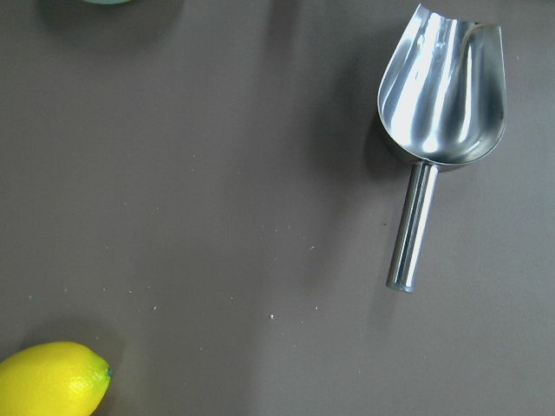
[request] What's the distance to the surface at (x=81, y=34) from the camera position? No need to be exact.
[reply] about 14 in
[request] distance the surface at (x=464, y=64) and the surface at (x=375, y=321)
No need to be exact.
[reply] about 9 in
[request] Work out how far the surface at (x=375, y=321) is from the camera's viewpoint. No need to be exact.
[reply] about 13 in
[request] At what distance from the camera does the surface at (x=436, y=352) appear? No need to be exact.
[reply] about 13 in
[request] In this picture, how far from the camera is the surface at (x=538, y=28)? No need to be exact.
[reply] about 14 in
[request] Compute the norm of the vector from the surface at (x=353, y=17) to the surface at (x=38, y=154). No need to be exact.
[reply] about 12 in
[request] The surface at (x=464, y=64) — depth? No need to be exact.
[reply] about 13 in
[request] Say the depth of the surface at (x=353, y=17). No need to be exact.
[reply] about 14 in
